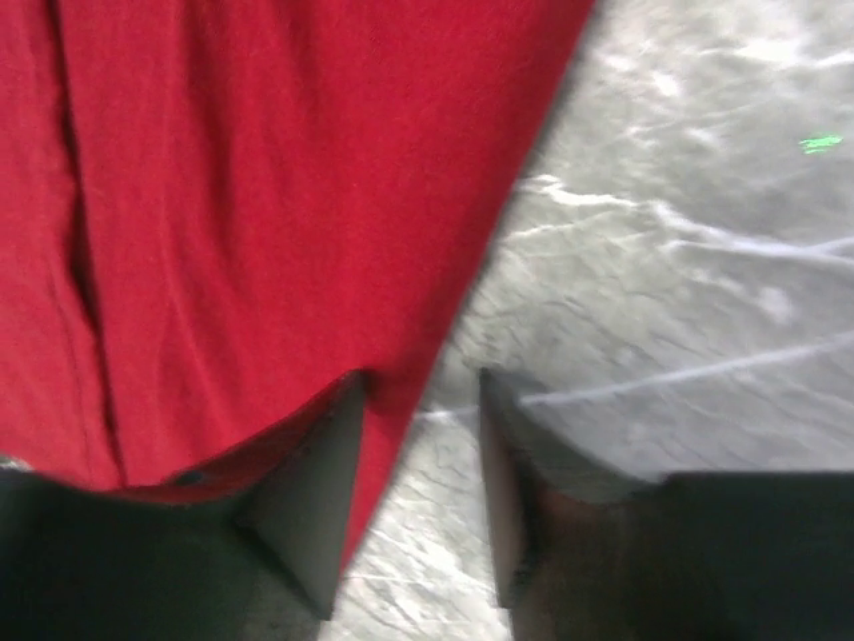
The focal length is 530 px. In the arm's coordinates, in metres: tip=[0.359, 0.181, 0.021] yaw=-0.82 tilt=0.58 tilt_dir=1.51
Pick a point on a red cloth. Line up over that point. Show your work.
Red cloth: pixel (267, 200)
Spot straight below the gripper: (427, 373)
Gap right in the picture ≈ -0.050 m
Gap up in the picture ≈ 0.046 m
Picture right, in the arm's axes = (cos(yaw), sin(yaw)) = (cos(-0.82), sin(-0.82)) = (0.682, -0.731)
Picture up, in the arm's axes = (-sin(yaw), cos(yaw)) = (0.731, 0.682)
Move = gap right * picture right + gap up * picture up = -0.050 * (0.682, -0.731) + 0.046 * (0.731, 0.682) = (0.000, 0.068) m
Goal = tip + move = (0.359, 0.181) + (0.000, 0.068) = (0.359, 0.249) m
Length of the move = sqrt(0.000^2 + 0.068^2) = 0.068 m
Lined up before moving (within 0.02 m)? 0.068 >= 0.02, so no
